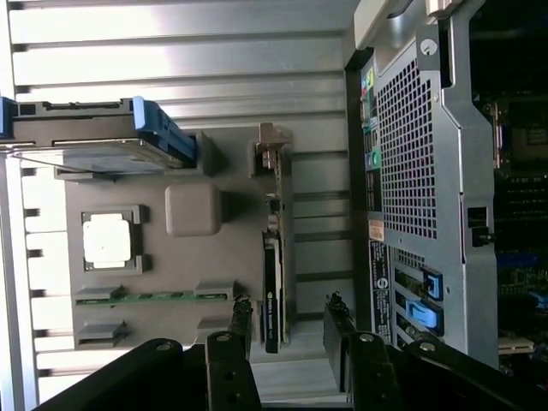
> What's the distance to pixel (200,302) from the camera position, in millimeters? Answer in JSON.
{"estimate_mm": 326}
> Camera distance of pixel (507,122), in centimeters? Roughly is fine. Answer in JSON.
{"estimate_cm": 31}
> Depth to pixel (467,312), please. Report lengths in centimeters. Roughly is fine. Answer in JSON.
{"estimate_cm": 17}
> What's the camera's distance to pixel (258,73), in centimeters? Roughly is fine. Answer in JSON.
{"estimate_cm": 33}
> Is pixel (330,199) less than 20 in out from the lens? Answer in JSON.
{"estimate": true}
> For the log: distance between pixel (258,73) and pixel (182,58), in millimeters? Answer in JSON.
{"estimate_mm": 75}
